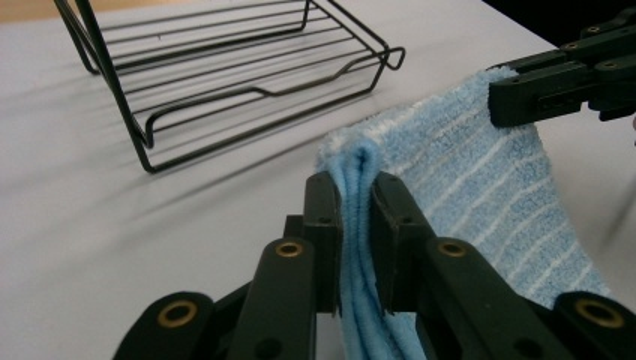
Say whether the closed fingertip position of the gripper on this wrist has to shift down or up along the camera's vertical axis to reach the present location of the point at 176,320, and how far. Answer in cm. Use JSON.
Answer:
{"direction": "down", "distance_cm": 1.7}

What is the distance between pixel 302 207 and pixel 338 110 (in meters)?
0.104

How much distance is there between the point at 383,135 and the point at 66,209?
174 millimetres

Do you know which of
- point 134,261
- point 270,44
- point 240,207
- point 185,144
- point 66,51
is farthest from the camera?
point 270,44

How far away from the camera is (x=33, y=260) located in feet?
0.514

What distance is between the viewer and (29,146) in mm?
193

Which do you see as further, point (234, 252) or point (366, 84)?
point (366, 84)

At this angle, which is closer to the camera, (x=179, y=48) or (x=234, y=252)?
(x=234, y=252)

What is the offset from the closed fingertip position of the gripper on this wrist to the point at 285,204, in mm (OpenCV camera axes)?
(-30, 8, 91)

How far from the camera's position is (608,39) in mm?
159

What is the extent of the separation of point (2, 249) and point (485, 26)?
539mm

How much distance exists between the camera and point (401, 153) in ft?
0.381

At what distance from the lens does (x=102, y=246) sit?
16.7 cm

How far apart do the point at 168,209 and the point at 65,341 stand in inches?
2.94

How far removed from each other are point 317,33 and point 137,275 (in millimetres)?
283

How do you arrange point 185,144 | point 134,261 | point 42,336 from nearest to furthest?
point 42,336 < point 134,261 < point 185,144

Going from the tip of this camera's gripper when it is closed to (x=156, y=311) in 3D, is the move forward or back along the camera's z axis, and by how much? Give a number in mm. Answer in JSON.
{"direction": "back", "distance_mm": 56}

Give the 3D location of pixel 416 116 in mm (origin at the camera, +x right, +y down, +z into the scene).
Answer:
(38, -25, 128)

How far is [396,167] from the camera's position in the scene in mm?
113

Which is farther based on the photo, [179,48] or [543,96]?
[179,48]

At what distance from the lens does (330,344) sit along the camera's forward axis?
160 millimetres

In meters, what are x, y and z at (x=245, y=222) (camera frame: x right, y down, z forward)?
(-0.043, 0.025, 0.191)

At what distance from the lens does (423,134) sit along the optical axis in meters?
0.129

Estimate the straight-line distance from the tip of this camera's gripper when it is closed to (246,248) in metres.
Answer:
0.090

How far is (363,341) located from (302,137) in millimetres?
171

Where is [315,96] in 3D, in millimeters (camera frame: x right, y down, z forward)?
(-2, -71, 276)

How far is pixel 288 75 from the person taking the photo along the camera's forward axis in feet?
0.937
